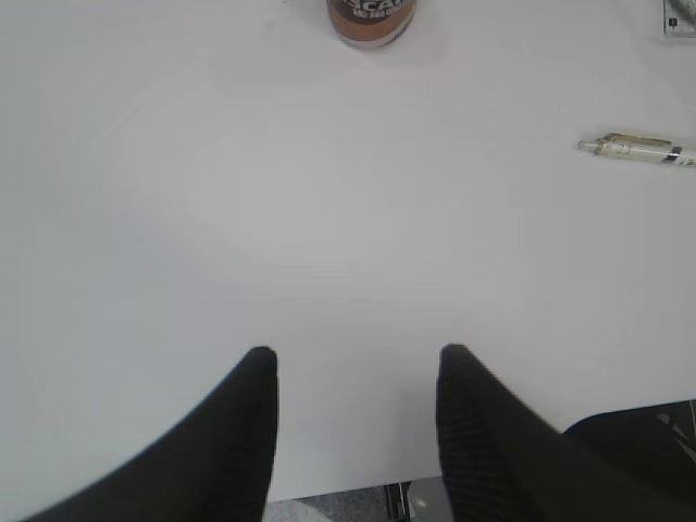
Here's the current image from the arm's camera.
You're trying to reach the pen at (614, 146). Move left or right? Should be right.
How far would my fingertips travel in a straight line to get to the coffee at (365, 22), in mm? 263 millimeters, roughly.
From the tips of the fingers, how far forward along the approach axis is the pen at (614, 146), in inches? I'd say 9.7 inches.
